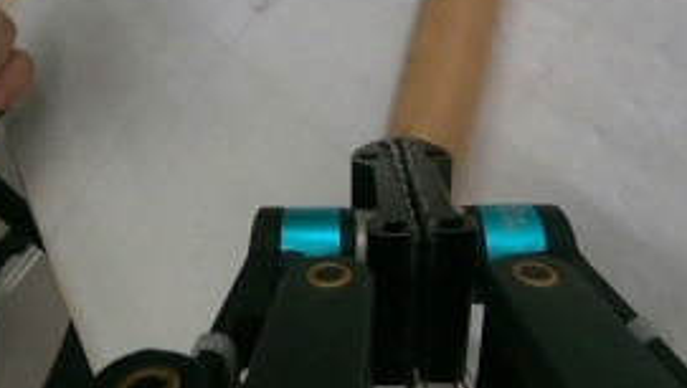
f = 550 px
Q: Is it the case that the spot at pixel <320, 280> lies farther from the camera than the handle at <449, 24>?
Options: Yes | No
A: No
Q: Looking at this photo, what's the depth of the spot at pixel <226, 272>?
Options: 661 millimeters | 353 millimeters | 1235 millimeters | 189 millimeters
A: 189 millimeters
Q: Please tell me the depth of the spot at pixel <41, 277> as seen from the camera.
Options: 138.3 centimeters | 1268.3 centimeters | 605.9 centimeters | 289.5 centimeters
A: 138.3 centimeters
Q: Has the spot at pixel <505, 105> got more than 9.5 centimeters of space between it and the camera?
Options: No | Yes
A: Yes
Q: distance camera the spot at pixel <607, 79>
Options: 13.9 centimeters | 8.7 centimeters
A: 13.9 centimeters
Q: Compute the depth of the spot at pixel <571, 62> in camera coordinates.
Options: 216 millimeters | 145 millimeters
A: 145 millimeters
